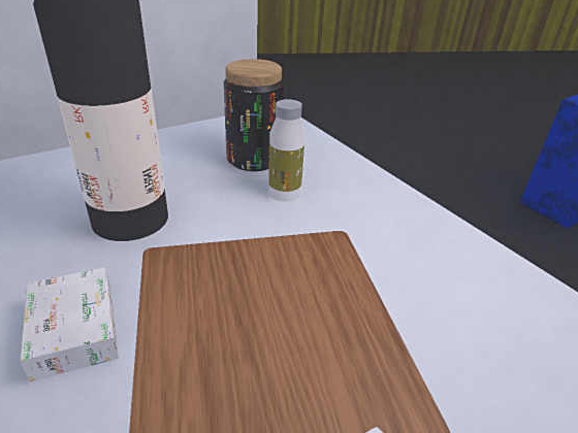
[request] Is it the box seen at (68, 324) or the jar seen at (251, 111) that's closer to the camera?
[reply] the box
[request] Distance from camera: which is greater, pixel (122, 123) or the bottle seen at (286, 152)?
[reply] the bottle seen at (286, 152)
[request] Who is nearer to the camera, pixel (248, 48) or pixel (253, 427)?
[reply] pixel (253, 427)
[request] How far does pixel (315, 134) lie from the point of view of this shot?
[reply] 0.743 m
[request] What distance separates pixel (135, 105) from the bottle seen at (286, 152)?
[reply] 0.181 m
[request] Q: distance between the jar seen at (251, 111) and the box seen at (68, 324)?
[reply] 0.337 m
[request] Depth to pixel (149, 223), please.
[reply] 0.494 m
